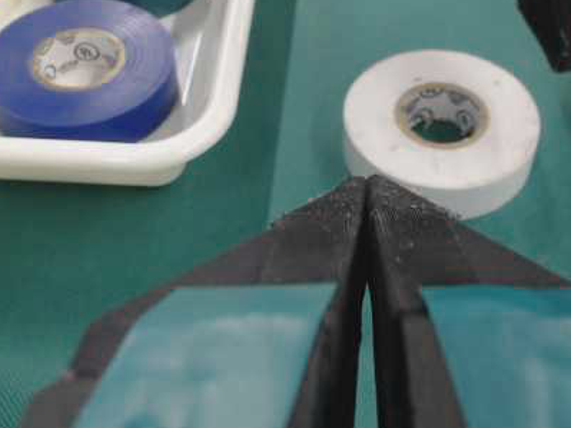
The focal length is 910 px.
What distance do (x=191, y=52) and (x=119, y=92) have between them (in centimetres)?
5.2

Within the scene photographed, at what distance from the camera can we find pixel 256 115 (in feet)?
1.131

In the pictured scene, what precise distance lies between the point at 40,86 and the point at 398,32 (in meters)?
0.146

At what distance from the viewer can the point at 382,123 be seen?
32.0cm

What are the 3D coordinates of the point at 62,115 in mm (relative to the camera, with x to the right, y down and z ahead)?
(-77, -34, 318)

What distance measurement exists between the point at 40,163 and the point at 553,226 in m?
0.171

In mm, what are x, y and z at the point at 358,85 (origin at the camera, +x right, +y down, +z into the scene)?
(27, -48, 335)

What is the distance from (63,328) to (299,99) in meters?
0.125

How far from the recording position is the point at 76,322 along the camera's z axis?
0.287 metres

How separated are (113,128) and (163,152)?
40 millimetres

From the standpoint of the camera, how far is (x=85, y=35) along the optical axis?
13.63 inches

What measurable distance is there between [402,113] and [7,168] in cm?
13.6

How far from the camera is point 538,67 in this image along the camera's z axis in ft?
1.189

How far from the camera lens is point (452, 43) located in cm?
37.1

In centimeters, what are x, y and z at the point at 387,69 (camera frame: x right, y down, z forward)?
(3.8, -5.5, 34.2)

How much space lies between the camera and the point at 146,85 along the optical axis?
328mm

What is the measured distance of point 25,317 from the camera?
0.289 metres

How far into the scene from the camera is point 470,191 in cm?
30.0
